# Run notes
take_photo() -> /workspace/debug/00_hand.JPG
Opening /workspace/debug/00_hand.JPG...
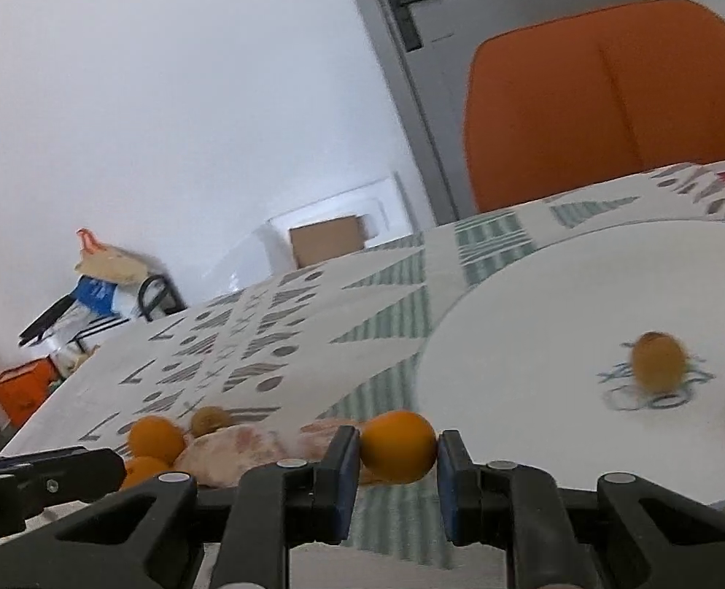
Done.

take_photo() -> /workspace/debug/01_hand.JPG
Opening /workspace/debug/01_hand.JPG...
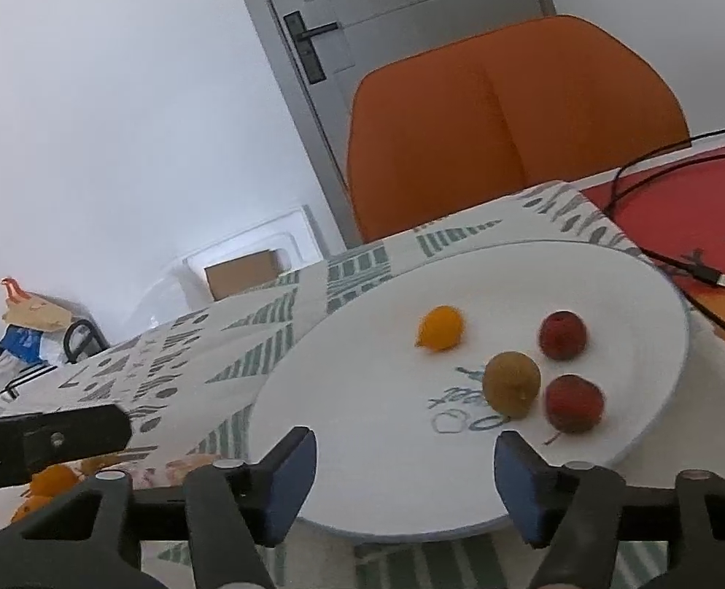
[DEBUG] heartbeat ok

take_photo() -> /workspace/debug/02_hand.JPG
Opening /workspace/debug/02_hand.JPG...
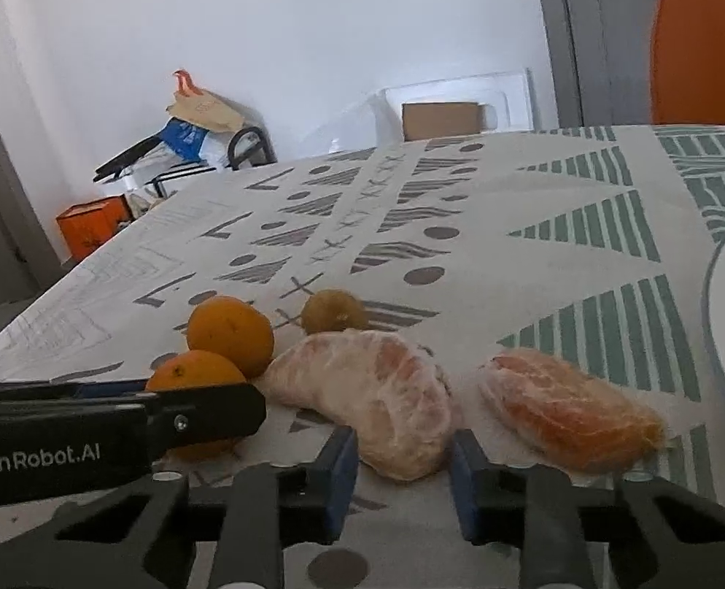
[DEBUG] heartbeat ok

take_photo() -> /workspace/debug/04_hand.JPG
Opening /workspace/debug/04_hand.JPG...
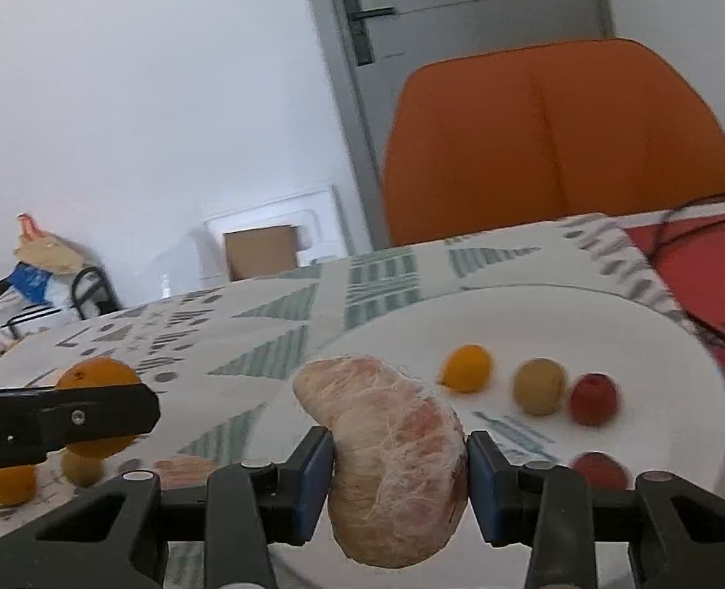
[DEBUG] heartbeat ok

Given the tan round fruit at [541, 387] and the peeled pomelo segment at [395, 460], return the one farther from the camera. the tan round fruit
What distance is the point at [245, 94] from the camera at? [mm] about 1605mm
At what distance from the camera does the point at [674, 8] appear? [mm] about 1002mm
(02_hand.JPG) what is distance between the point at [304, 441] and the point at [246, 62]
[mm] about 1813mm
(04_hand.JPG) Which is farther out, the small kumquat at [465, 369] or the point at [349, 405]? the small kumquat at [465, 369]
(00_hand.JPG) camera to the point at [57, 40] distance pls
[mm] about 1629mm
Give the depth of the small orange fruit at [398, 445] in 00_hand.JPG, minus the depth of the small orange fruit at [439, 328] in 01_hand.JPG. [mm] -169mm
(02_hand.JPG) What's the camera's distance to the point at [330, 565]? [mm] about 146mm
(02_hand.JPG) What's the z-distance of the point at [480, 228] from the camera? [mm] about 284mm
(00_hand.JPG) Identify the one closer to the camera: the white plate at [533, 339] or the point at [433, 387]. the point at [433, 387]
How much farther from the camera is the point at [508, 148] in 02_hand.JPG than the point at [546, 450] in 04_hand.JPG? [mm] 152mm
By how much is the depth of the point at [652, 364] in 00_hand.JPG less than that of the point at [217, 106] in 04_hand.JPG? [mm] 1420mm
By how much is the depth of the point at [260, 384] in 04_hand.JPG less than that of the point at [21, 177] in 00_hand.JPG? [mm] 1545mm
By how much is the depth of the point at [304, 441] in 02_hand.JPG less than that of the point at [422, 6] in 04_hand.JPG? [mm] 1252mm
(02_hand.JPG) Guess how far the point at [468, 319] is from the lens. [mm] about 220mm
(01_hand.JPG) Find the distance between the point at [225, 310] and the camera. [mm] about 521mm
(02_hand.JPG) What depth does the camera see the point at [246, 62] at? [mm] about 1745mm
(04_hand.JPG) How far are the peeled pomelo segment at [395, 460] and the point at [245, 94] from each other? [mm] about 1670mm
